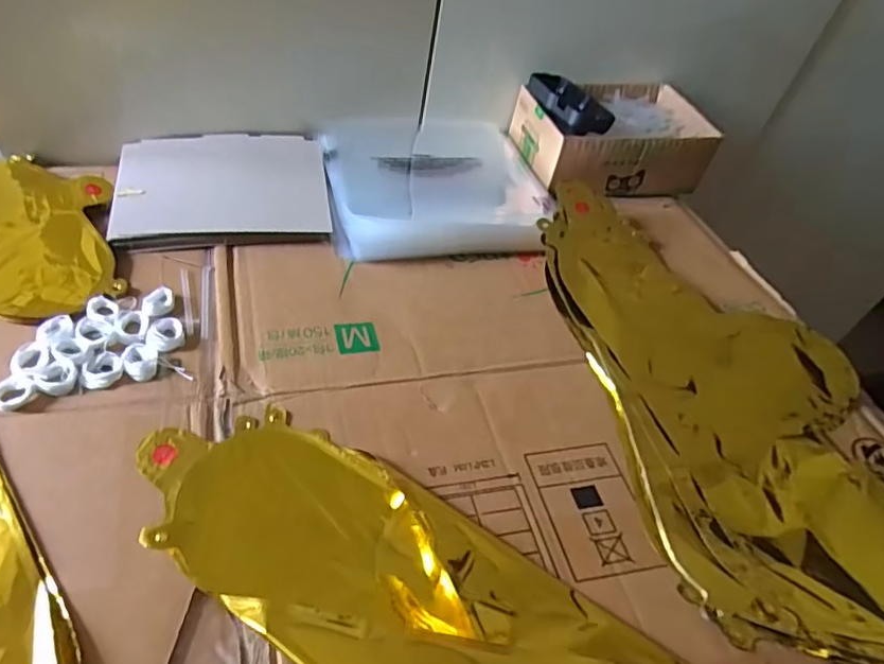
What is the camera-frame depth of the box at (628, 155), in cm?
68.7
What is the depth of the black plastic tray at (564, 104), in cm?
64.0
